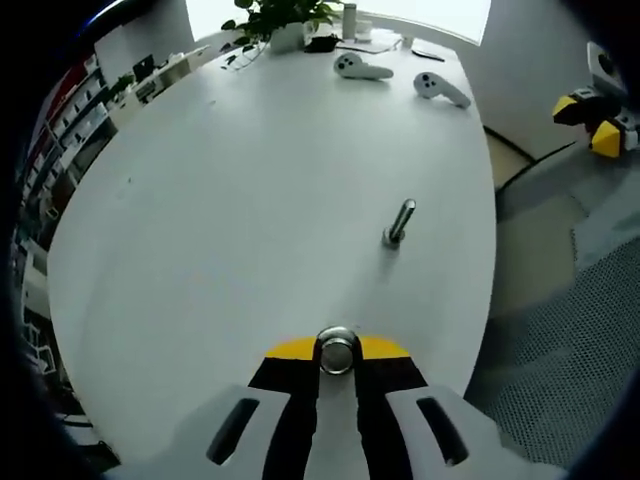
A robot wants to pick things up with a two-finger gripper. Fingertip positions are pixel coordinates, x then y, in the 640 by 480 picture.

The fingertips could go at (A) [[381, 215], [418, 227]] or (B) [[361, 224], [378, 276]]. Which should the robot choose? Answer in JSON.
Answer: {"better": "A", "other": "misses"}

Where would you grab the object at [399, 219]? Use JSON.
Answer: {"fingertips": [[397, 199], [406, 254]]}

